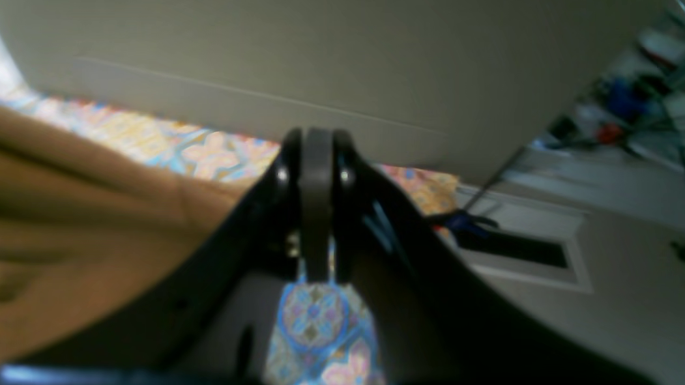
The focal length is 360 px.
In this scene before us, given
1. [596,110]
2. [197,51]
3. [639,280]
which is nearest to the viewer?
[197,51]

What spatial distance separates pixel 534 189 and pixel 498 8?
0.40 meters

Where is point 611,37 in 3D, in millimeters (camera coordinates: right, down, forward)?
(260, -151, 352)

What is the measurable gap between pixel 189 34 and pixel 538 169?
631 millimetres

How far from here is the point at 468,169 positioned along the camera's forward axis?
553 mm

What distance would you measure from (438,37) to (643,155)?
69.4cm

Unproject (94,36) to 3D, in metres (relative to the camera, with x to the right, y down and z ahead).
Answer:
(-0.308, -0.194, 0.417)

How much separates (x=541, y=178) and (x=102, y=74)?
73.9 centimetres

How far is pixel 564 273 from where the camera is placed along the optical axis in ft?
1.86

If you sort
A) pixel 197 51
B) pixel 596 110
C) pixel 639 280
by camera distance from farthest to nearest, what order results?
pixel 596 110 > pixel 639 280 > pixel 197 51

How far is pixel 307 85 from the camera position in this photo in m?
0.45

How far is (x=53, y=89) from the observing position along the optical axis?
0.50 meters

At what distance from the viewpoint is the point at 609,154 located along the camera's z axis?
768 millimetres

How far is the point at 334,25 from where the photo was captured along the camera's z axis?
37.4 cm

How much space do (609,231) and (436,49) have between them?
49.3 cm

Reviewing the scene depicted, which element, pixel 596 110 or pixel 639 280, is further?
pixel 596 110

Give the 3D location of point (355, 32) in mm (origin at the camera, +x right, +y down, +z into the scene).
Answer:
(14, -172, 379)

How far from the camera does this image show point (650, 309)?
56.8 centimetres

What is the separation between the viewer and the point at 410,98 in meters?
0.45

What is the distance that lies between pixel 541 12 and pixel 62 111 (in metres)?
0.63

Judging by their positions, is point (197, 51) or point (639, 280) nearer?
point (197, 51)

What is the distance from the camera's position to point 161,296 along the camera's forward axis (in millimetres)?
58
